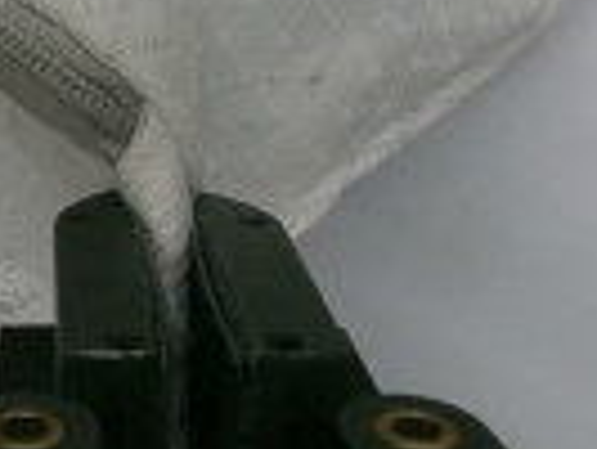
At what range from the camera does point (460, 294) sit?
18.6 centimetres

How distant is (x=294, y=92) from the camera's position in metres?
0.150

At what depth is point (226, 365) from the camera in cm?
8.0

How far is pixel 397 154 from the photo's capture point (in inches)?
7.78

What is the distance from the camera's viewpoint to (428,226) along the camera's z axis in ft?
0.628

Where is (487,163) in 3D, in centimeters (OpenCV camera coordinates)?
(3.5, -1.2, 20.3)

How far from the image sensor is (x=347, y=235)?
18.5 cm

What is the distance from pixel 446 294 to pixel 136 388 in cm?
11.6

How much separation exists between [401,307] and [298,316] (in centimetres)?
10.1

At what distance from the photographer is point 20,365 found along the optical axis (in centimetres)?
8.3

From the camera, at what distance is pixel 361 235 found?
18.6 centimetres

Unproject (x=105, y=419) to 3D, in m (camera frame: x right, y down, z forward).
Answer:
(-0.015, 0.016, 0.076)

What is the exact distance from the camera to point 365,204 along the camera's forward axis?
18.9 centimetres

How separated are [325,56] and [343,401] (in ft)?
0.289

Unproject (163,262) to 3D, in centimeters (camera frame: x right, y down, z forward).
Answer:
(-1.3, 0.4, 9.4)
